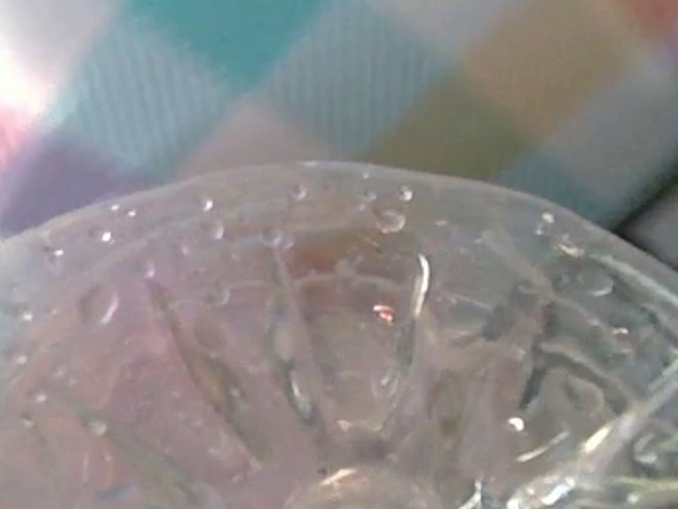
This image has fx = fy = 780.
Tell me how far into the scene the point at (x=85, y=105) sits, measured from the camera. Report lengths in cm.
44.6 centimetres
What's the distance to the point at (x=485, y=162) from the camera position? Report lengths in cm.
53.4 centimetres
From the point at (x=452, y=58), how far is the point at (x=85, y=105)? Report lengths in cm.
21.5 centimetres
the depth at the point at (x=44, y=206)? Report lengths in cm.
48.5 centimetres
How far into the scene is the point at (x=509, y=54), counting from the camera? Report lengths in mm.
482 millimetres
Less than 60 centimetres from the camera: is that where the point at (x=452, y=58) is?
yes
